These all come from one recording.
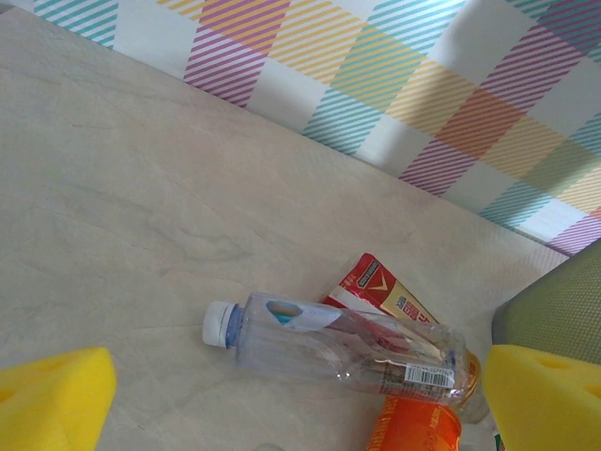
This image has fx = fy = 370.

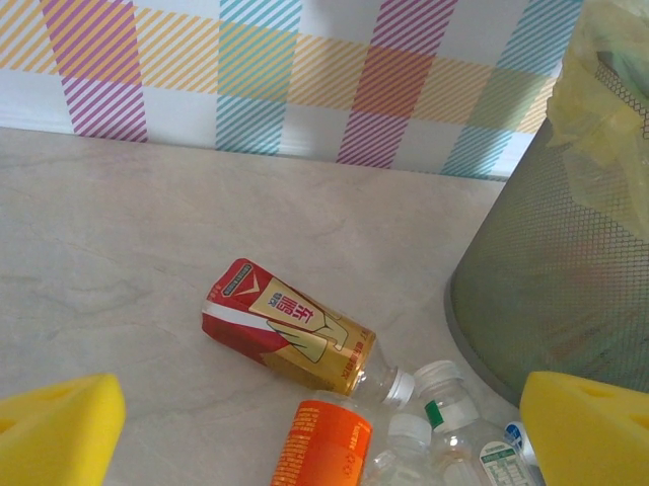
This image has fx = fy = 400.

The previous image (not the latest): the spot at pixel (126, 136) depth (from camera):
37.3cm
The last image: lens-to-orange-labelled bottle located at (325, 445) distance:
26.1cm
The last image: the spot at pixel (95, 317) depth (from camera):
34.9cm
